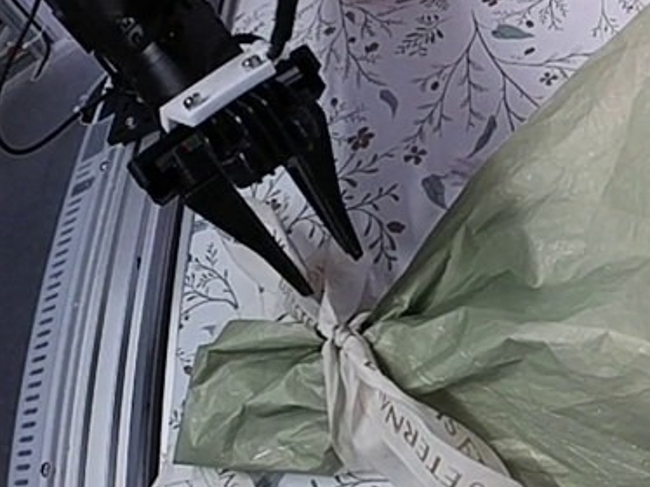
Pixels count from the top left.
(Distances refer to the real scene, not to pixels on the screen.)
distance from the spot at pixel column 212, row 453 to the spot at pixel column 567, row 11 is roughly 37.6 cm
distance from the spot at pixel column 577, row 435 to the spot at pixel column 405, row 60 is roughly 31.1 cm
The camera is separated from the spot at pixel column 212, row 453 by 29.2 cm.
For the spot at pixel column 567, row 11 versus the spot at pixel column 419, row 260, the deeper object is the spot at pixel column 567, row 11.
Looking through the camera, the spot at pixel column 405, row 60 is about 42.6 cm away.
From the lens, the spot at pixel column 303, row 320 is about 29.1 cm away.
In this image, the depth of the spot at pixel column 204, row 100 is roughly 20.4 cm.
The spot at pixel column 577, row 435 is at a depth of 19.8 cm.
